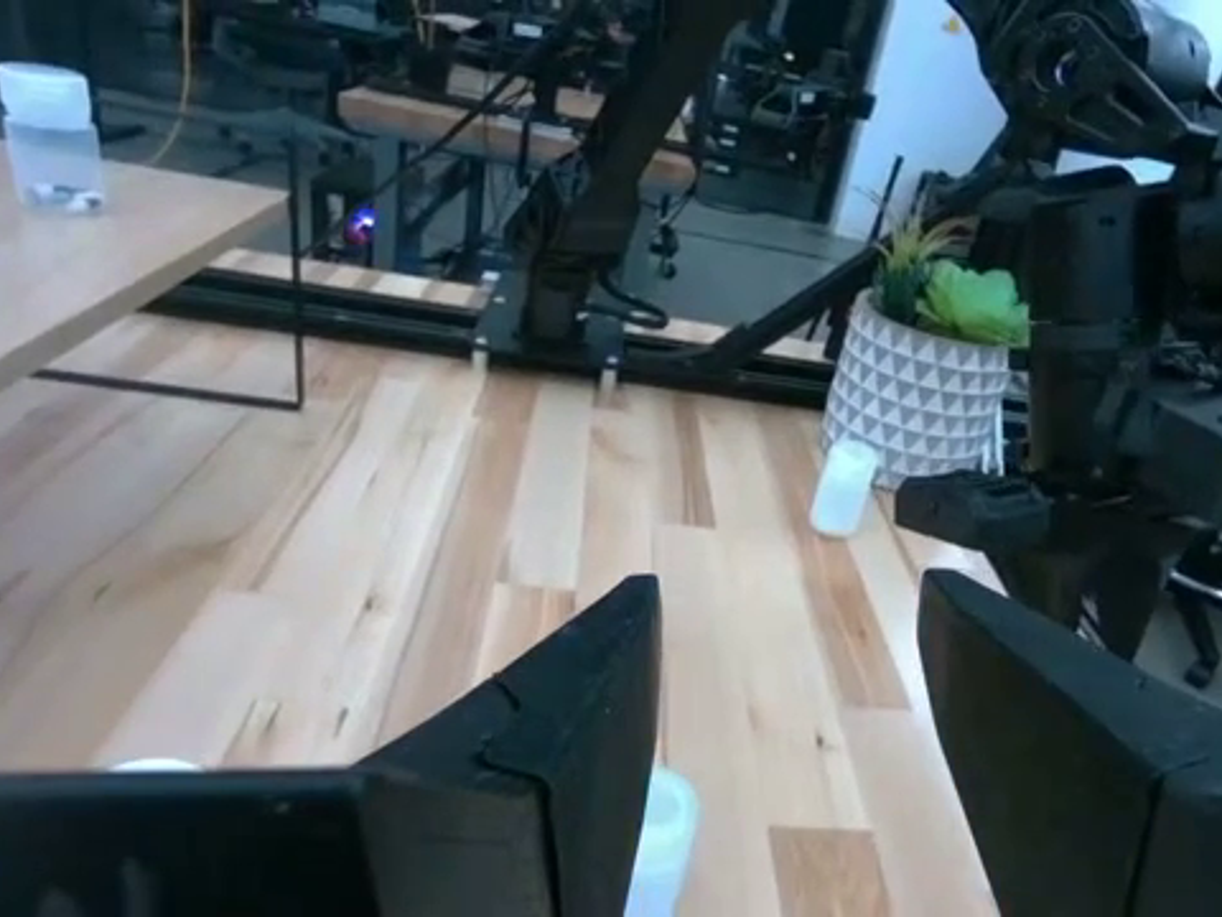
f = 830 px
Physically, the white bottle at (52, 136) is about 6.2 cm in length.
